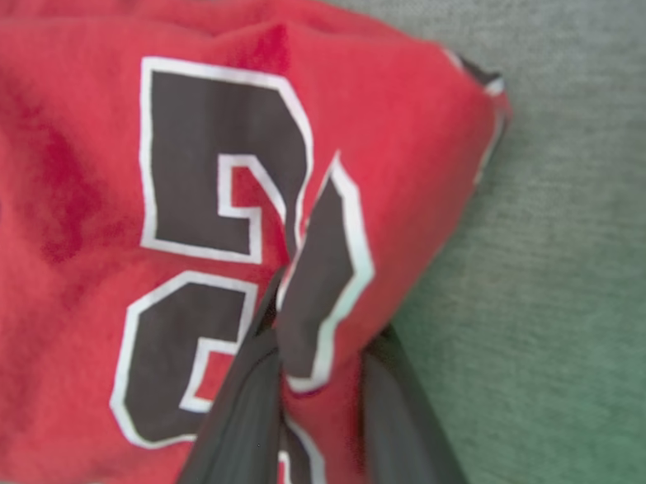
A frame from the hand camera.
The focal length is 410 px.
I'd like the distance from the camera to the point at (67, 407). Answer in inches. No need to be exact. 5
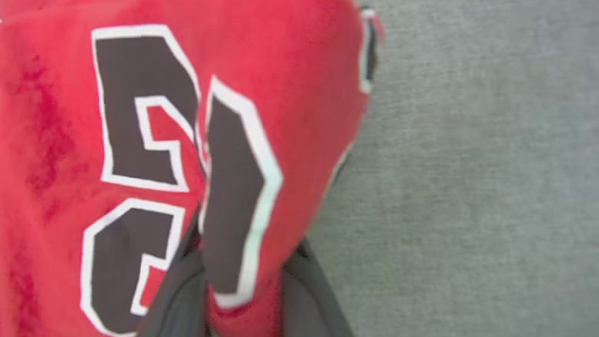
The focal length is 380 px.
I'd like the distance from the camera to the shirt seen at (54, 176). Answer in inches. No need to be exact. 4
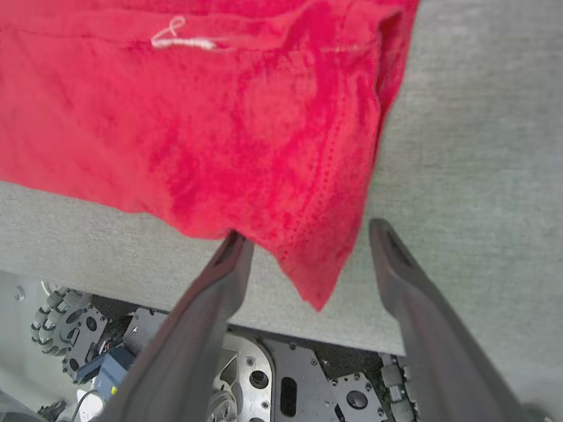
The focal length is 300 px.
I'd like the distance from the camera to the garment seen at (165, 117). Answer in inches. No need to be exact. 5
